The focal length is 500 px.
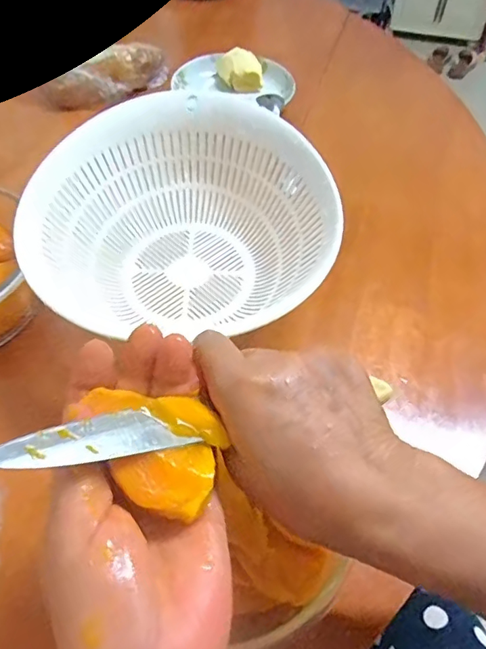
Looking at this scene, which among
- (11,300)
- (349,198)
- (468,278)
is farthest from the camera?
(349,198)

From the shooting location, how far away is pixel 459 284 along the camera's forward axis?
454 millimetres

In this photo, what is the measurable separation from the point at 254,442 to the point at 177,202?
33.3 cm

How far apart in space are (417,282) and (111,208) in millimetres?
291

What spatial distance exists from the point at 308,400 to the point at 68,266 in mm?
257

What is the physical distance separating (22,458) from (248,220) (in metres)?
0.348

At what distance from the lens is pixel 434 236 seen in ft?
1.612

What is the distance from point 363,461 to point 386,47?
2.268 feet

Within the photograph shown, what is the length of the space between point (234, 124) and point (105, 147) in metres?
0.121

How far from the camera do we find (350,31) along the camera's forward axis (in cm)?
76.8

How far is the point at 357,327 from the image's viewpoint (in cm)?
43.1

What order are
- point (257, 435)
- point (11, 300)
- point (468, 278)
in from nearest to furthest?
point (257, 435) → point (11, 300) → point (468, 278)

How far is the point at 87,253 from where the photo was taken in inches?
17.02

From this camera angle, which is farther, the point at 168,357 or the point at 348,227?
the point at 348,227

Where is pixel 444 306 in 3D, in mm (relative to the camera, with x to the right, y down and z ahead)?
(178, -16, 441)

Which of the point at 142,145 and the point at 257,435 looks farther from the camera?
the point at 142,145

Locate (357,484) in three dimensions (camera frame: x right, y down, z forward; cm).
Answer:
(4.9, 6.8, 21.4)

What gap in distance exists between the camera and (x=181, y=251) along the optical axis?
47.8cm

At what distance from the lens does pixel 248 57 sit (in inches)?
25.48

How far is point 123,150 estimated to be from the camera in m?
0.472

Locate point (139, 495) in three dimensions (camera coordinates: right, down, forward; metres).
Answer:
(-0.044, 0.072, 0.209)

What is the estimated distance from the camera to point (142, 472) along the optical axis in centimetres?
21.1
